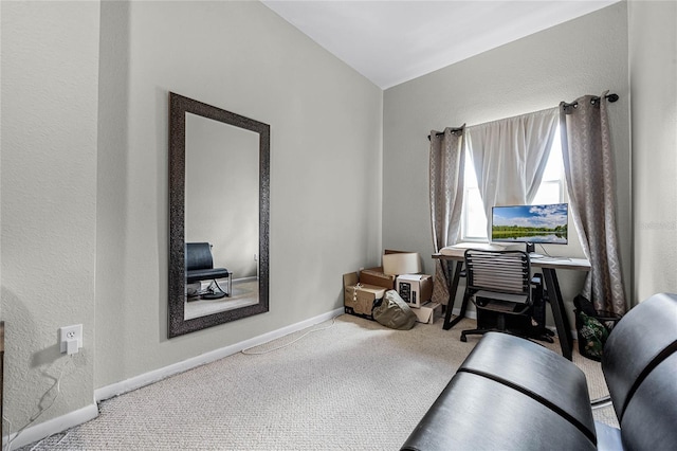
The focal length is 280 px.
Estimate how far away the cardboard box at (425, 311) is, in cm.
297.5
